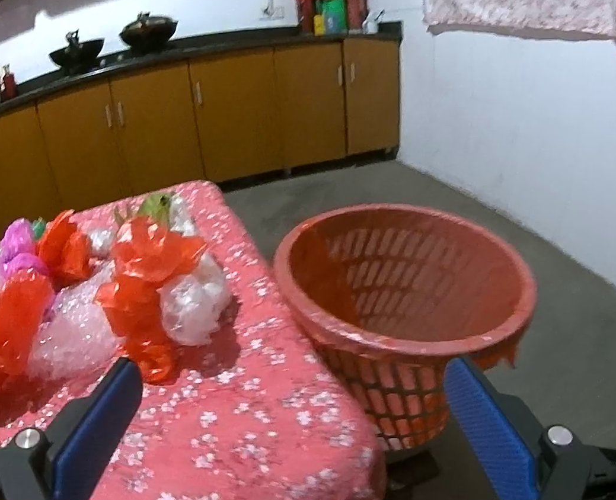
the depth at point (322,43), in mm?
Roughly 1632 millimeters.
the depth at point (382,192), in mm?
Roughly 1748 millimeters.
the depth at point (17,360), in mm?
Roughly 203 millimeters.
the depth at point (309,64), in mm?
Roughly 1662 millimeters.
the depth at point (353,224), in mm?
Roughly 479 millimeters.
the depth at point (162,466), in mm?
Roughly 184 millimeters.
